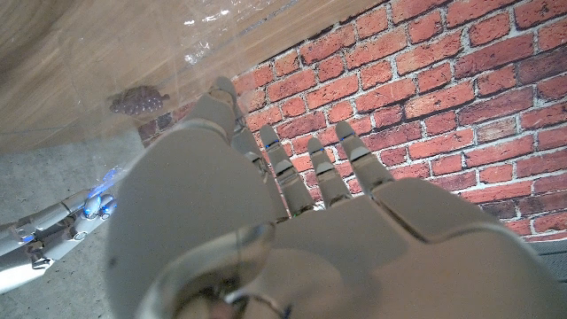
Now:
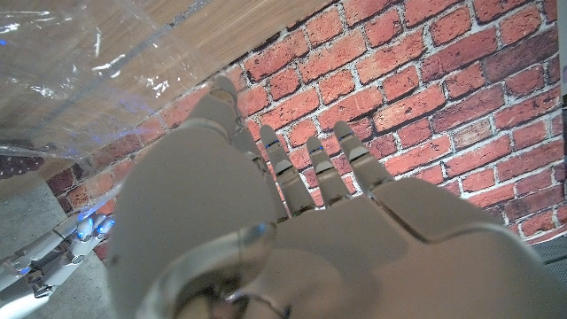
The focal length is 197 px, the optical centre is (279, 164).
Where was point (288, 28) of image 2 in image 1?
[340, 22]
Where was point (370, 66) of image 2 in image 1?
[408, 59]
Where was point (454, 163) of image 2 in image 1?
[475, 155]
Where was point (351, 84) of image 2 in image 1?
[389, 74]
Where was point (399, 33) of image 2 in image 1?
[438, 32]
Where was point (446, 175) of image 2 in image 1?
[464, 164]
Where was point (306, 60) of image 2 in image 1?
[352, 50]
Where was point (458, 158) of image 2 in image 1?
[479, 150]
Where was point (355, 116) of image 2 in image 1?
[388, 102]
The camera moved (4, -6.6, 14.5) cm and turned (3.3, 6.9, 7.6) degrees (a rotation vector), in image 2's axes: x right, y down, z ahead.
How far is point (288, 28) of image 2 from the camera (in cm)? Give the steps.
Match in image 1: (340, 22)
Lens distortion: small, but non-square pixels can throw off triangulation
Depth ≈ 52.2 cm
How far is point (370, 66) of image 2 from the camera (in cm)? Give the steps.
Match in image 1: (408, 59)
Lens distortion: small, but non-square pixels can throw off triangulation
Depth ≈ 52.9 cm
